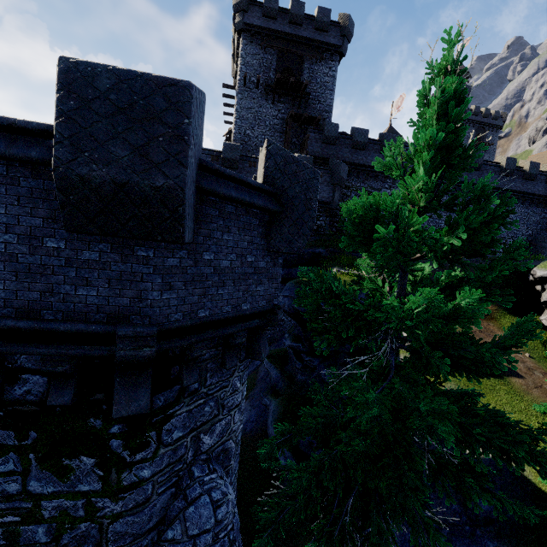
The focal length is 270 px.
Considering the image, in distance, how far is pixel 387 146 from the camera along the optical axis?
5590mm

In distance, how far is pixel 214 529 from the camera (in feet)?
17.0

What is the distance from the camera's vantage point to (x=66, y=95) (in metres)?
2.84

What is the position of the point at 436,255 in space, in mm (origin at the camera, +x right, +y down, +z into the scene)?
(3163, -340, 5312)

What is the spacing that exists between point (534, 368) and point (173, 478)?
1578 cm

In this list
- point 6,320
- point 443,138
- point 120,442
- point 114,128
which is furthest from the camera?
point 443,138

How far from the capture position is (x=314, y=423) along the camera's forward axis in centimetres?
536

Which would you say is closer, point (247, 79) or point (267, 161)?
point (267, 161)

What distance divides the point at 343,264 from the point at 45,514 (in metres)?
16.3

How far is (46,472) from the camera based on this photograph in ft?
14.0

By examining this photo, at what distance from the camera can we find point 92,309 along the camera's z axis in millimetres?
3744

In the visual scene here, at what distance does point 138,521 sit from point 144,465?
105 cm

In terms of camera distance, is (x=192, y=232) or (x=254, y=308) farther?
(x=254, y=308)

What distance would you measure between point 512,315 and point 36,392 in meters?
22.5

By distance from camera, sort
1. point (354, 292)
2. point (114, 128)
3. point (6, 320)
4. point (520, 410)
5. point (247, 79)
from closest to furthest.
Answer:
point (114, 128)
point (6, 320)
point (520, 410)
point (354, 292)
point (247, 79)

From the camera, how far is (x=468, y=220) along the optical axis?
15.2 feet

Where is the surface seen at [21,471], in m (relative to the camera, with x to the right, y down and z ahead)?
(-3.88, 3.05, 4.21)

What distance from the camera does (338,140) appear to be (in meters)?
26.1

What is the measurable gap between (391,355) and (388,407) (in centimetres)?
194

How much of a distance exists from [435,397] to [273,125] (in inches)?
1098

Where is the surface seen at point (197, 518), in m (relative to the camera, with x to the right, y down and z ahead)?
(-1.41, 4.56, 5.09)

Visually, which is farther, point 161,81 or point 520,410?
point 520,410

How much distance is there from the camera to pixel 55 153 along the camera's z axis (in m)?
2.87
